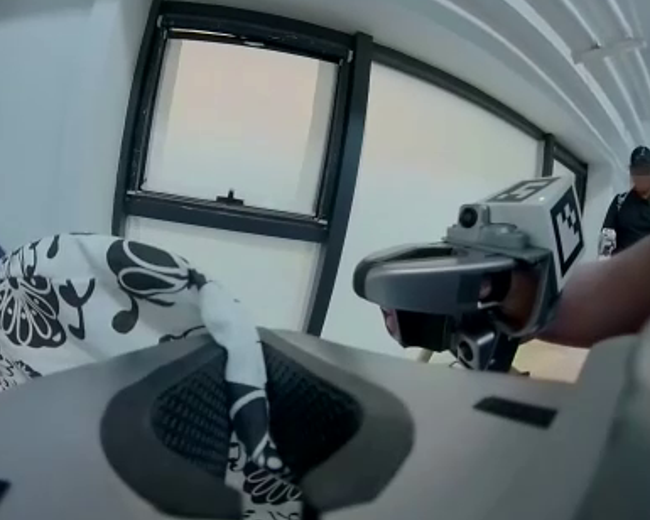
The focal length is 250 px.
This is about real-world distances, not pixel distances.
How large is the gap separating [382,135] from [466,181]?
61.0cm

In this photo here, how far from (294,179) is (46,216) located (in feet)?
3.162

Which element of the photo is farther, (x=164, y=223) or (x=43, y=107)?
(x=164, y=223)

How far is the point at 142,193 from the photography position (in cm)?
79.4

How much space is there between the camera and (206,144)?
87.7 centimetres

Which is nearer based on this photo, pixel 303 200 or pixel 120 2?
pixel 120 2

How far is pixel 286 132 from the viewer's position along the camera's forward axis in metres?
0.983

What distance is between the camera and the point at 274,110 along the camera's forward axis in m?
0.933

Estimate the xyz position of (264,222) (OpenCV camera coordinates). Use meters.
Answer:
(-0.240, -0.150, 1.000)

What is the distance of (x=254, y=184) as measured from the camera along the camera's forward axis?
1007 millimetres

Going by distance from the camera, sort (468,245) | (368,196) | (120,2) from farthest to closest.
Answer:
(368,196) > (120,2) > (468,245)

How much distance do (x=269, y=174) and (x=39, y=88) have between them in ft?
3.043

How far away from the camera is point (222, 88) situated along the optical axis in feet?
2.692

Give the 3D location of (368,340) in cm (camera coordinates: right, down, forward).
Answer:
(24.3, 43.1, 144.2)

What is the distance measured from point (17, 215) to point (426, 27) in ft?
5.524

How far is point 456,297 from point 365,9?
1.086m

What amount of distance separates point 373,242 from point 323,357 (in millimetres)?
1184

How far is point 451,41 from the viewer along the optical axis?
847 millimetres

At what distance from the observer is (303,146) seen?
3.376 ft

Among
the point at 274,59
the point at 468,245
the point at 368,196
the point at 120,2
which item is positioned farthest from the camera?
the point at 368,196

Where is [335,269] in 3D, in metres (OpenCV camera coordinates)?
(0.044, 0.040, 1.140)

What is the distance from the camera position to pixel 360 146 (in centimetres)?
100.5

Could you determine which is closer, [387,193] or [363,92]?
[363,92]
